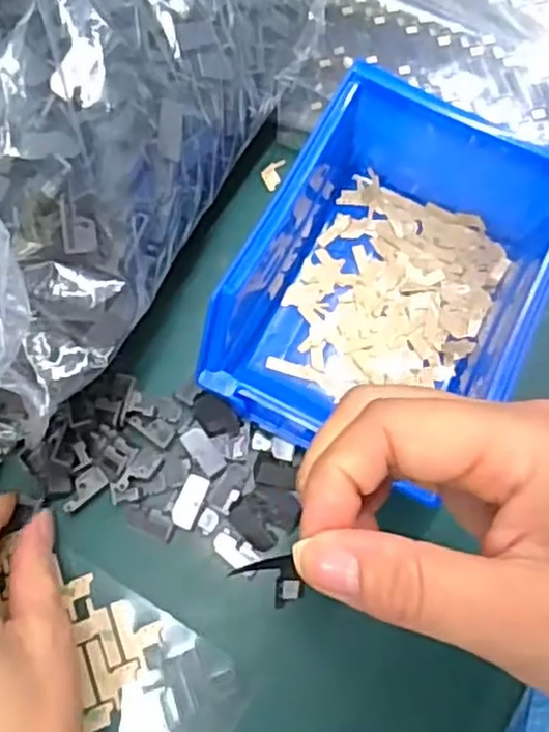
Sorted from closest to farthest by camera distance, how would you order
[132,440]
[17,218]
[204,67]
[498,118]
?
[17,218]
[204,67]
[132,440]
[498,118]

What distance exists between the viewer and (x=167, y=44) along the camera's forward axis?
0.865 ft

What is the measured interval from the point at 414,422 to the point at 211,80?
0.172 metres

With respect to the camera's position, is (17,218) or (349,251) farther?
(349,251)

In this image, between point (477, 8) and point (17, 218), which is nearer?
point (17, 218)

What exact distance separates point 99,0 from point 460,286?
0.625 ft

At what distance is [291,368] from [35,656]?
14.7cm

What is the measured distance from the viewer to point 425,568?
0.553 ft

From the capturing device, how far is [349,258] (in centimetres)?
33.6

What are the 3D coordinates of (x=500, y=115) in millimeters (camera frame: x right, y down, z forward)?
(108, -120, 344)

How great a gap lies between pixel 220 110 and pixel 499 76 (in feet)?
0.494

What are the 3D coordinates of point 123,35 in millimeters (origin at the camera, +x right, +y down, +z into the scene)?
(-53, -117, 251)

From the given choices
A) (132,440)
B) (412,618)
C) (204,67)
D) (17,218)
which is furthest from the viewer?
(132,440)

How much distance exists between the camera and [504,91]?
1.137 ft

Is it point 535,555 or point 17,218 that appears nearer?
point 535,555

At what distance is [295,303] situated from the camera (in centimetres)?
33.0

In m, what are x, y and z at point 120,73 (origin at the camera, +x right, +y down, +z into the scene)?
(-0.053, -0.102, 0.248)

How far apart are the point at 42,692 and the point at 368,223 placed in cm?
22.9

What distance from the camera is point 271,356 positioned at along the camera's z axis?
32.3cm

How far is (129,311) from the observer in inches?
10.24

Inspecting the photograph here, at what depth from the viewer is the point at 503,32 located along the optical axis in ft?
1.161

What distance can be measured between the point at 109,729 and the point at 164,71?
249mm

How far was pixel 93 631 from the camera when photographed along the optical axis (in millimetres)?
298
